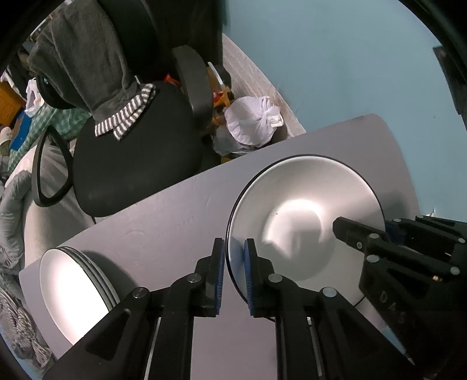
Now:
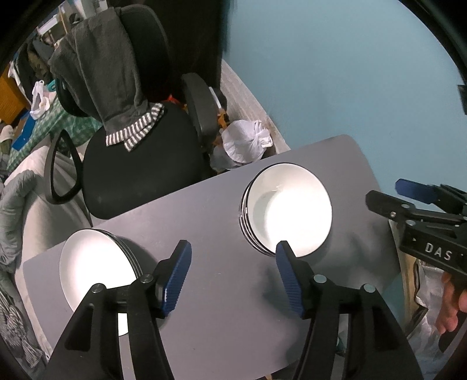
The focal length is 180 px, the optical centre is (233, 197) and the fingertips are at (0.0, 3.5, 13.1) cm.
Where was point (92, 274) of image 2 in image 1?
[71, 296]
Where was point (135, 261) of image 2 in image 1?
[104, 283]
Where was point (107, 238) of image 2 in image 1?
[72, 260]
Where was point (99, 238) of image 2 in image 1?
[66, 259]
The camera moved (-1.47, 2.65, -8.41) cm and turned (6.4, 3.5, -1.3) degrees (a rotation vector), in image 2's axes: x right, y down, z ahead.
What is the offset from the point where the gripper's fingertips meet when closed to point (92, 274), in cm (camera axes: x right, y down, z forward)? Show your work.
Match in image 1: (71, 296)
Lens distortion: too large to triangulate
Estimated depth ≈ 21.2 cm
Right of the camera ≈ -23.7 cm
Down from the camera ≈ 13.0 cm
Offset = (right, down, depth) - fingertips = (-23.7, 13.0, 21.2) - (0.0, 3.5, 13.1) = (-23.7, 9.5, 8.1) cm
Would closing now pinch that exact spot? no
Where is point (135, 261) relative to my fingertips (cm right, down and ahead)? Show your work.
Match in image 1: (104, 283)
Lens distortion: too large to triangulate
Estimated depth ≈ 21.4 cm
Right of the camera ≈ -13.6 cm
Down from the camera ≈ 9.0 cm
Offset = (right, down, depth) - fingertips = (-13.6, 9.0, 21.4) - (0.0, 3.5, 13.1) = (-13.6, 5.5, 8.3) cm
Would closing now pinch that exact spot? no
